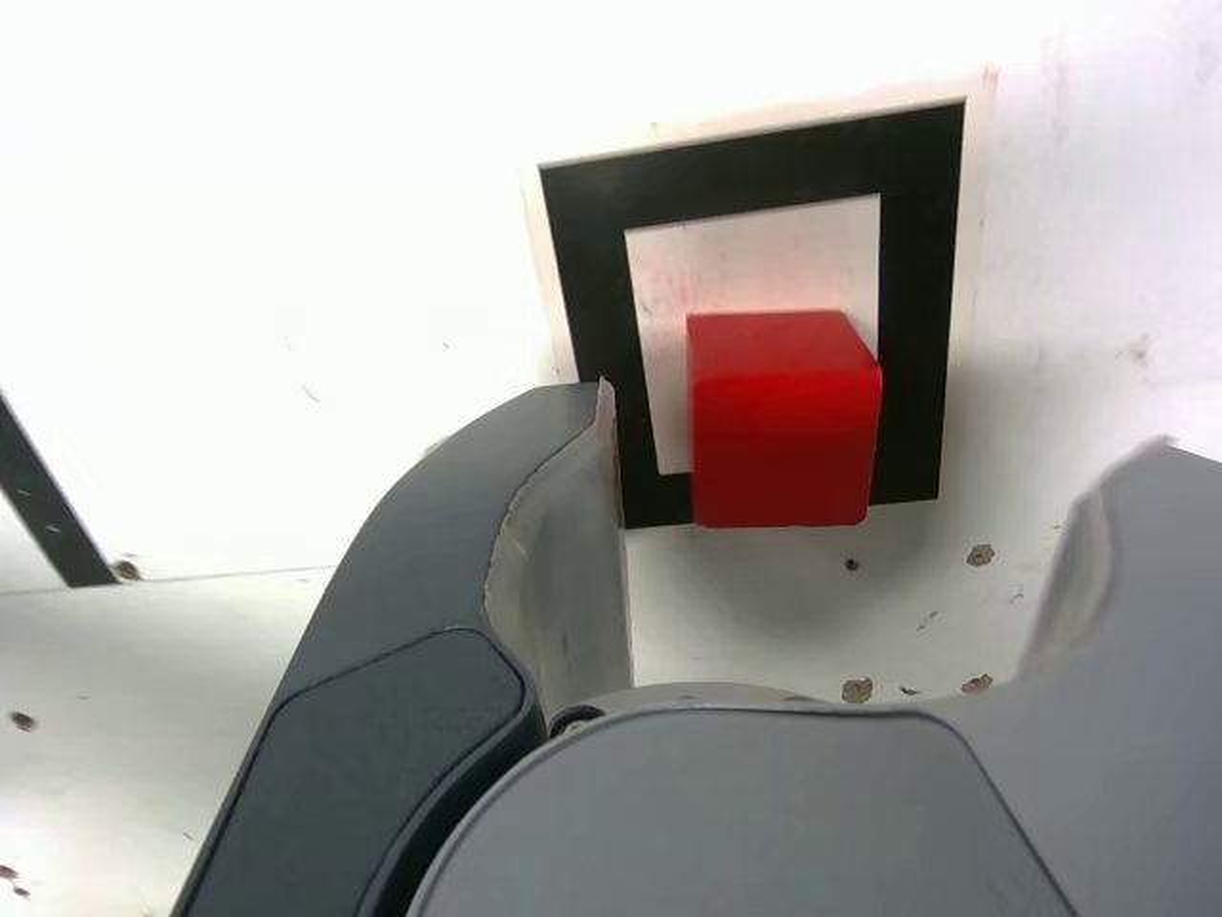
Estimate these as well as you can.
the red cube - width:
0.040 m
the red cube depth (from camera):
0.159 m
